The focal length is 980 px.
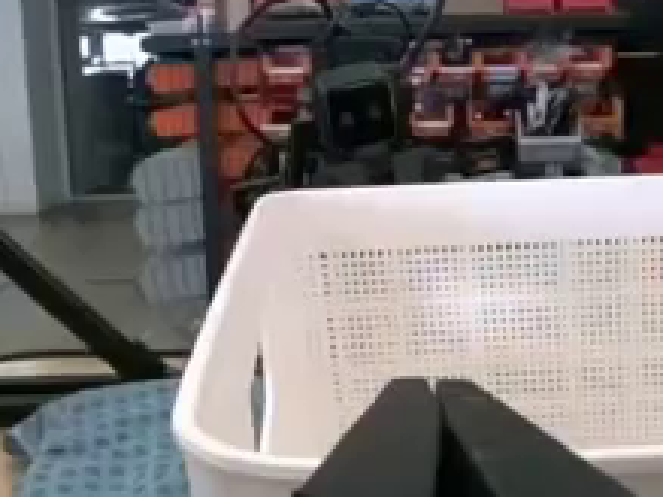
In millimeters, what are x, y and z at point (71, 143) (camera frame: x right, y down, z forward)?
(-1283, -514, 4843)

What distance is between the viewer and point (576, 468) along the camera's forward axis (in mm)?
80

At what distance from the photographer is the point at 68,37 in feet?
15.603

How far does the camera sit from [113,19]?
4746 millimetres

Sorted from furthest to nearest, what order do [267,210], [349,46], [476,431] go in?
[349,46]
[267,210]
[476,431]

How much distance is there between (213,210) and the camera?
2478 millimetres

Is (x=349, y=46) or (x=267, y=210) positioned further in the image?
(x=349, y=46)

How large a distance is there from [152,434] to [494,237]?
0.297 m

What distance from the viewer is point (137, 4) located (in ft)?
15.549

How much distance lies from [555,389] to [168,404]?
315 millimetres

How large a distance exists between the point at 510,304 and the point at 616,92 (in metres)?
1.883

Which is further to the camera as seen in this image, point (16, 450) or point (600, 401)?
point (16, 450)

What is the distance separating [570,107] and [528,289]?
72.29 inches

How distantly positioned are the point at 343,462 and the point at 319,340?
1.028 ft

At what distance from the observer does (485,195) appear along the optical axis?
15.53 inches

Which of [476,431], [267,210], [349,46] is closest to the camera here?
[476,431]

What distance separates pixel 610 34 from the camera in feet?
7.160

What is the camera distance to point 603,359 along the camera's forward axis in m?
0.405

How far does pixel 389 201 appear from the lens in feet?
1.291

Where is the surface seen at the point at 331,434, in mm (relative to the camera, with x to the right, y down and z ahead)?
(0, 74, 393)

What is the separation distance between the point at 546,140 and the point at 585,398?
5.899 feet

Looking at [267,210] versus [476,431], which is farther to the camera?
[267,210]

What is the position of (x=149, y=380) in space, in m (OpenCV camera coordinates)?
(-0.127, 0.092, 0.689)
